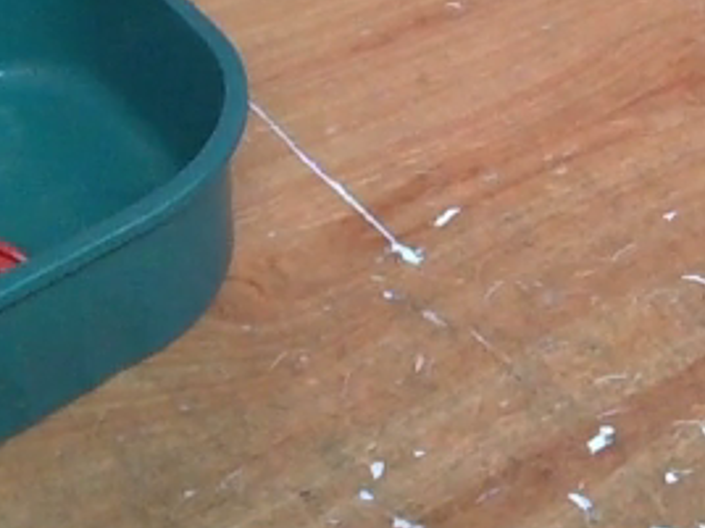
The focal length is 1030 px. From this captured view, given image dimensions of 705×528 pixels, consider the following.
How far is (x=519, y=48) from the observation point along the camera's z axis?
365 millimetres

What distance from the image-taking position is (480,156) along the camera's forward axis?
329 mm

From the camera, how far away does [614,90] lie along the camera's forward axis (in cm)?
34.7

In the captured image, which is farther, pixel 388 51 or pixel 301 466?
pixel 388 51

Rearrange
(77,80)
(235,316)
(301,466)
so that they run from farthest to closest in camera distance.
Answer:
(77,80), (235,316), (301,466)

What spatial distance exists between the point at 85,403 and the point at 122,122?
10.1cm

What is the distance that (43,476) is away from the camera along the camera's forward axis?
0.860 ft

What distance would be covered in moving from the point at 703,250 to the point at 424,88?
11.1 cm

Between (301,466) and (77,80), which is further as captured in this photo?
(77,80)

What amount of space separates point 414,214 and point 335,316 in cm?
4.5

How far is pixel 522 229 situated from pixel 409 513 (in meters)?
0.097

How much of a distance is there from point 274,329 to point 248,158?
69 mm

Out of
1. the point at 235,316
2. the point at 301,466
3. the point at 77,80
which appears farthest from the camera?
the point at 77,80

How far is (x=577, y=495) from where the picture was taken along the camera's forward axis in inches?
9.90

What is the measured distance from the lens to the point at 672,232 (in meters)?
0.304

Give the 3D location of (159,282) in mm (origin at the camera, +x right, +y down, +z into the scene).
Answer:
(-46, 4, 254)

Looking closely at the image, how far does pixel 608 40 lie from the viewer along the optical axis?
36.6 cm

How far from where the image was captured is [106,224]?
226mm

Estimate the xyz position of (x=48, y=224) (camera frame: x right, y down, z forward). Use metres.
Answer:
(-0.089, -0.012, 0.312)

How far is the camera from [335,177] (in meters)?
0.326

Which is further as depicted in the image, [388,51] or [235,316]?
[388,51]

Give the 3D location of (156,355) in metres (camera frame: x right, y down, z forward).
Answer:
(-0.052, 0.024, 0.284)

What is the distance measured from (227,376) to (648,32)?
8.03 inches
